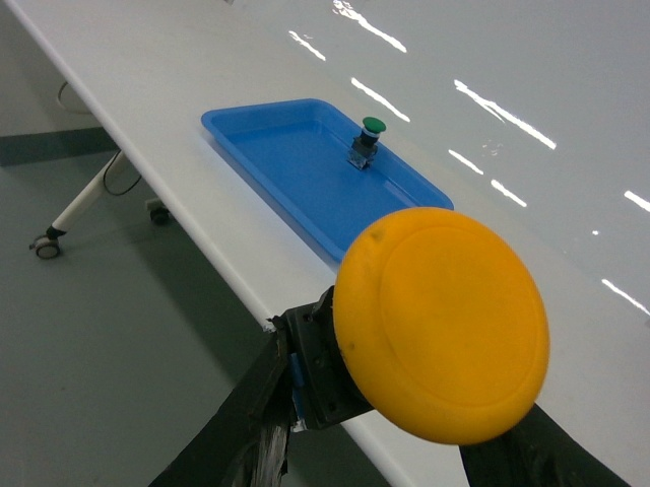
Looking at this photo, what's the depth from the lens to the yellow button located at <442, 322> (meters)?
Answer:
0.062 m
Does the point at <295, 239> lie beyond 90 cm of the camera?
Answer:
no
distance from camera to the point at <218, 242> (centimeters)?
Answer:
45.1 cm
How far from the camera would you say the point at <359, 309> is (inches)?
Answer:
2.4 in
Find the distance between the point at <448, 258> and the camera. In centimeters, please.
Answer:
6.6 cm
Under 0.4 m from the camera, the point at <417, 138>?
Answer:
no
